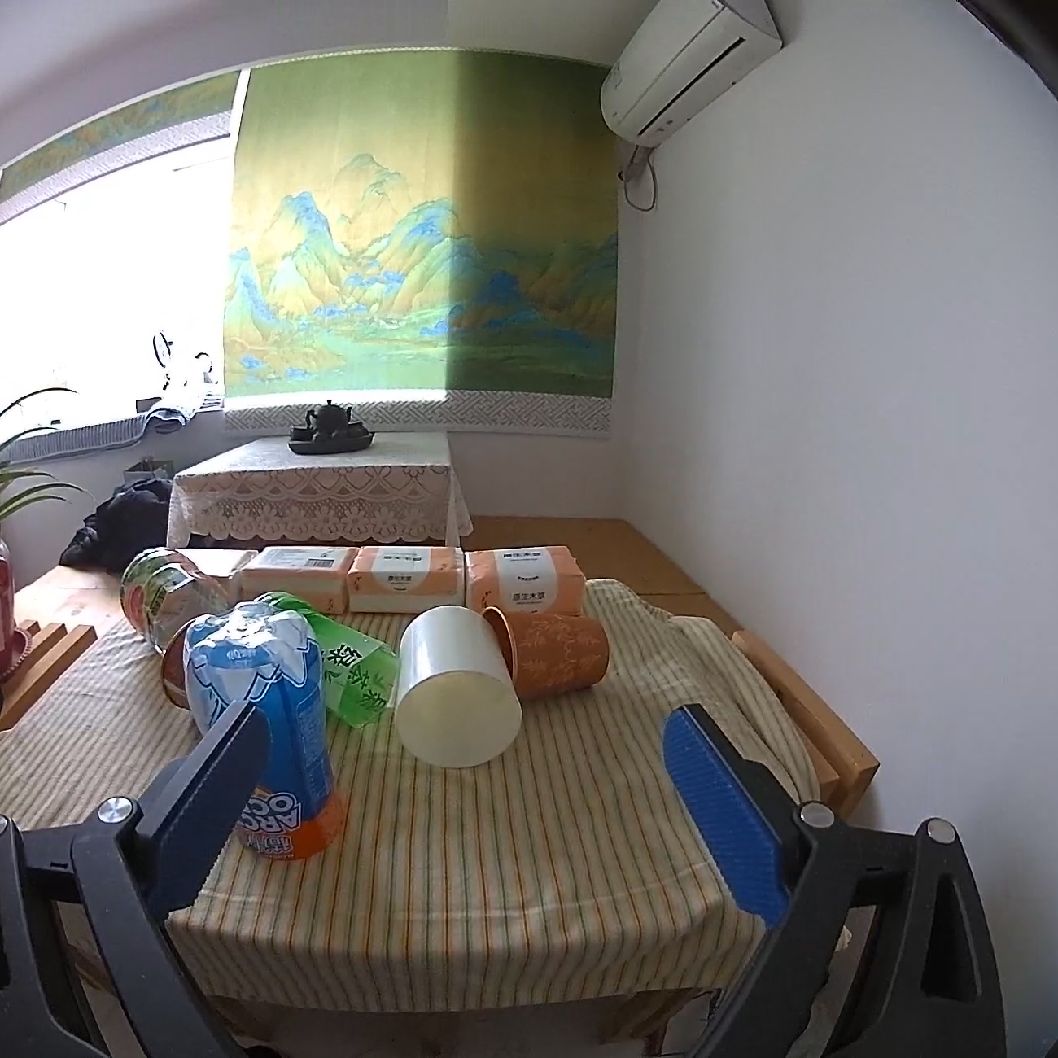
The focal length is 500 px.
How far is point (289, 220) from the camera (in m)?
1.450
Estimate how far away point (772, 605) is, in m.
1.003
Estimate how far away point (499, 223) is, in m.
1.505
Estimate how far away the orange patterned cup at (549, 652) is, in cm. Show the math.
Physical span ≈ 6.0 cm
Endpoints: (541, 613), (558, 694)
Span in pixels = √((558 − 541)² + (694 − 613)²) = 83 px
Distance from the camera = focal length × physical span / span in pixels = 500 × 6.0 / 83 = 36.1 cm
